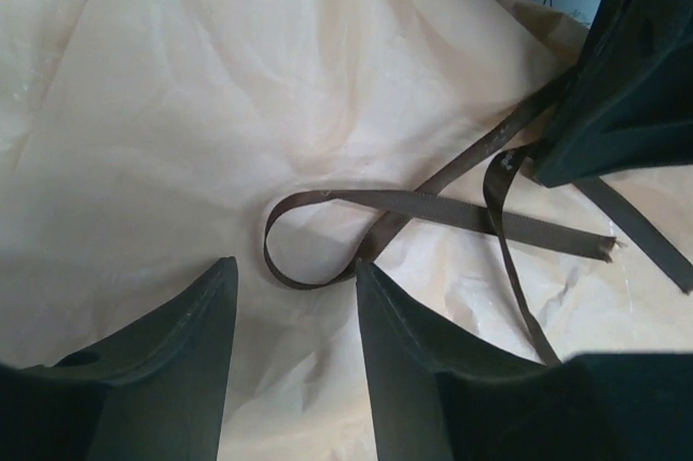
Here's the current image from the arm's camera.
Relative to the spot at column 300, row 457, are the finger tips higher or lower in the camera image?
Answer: higher
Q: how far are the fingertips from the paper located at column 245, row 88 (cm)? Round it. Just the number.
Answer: 6
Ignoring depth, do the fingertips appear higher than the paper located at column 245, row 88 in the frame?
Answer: no
